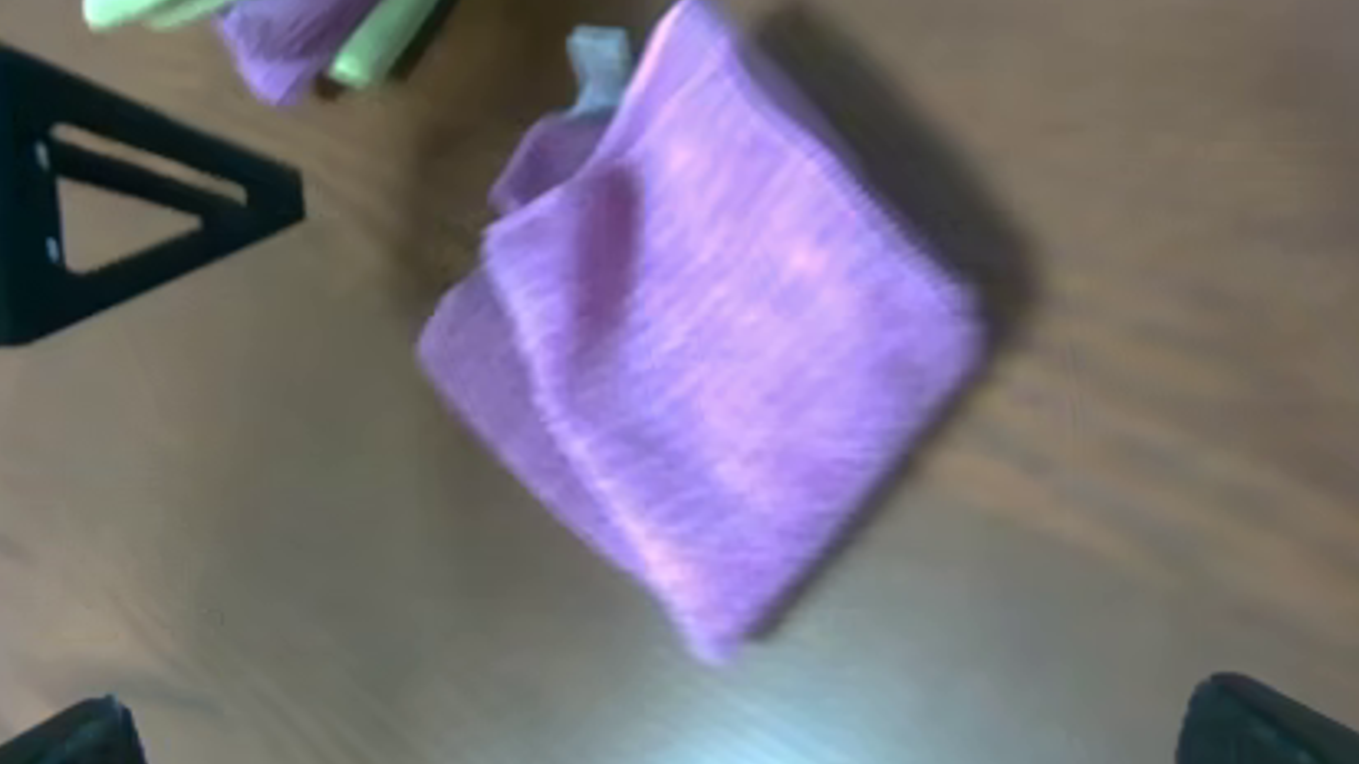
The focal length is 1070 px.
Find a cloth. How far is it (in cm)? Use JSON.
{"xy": [699, 350], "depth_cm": 31.2}
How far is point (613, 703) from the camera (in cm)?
33.2
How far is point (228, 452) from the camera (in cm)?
43.7
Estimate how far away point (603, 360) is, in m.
0.32
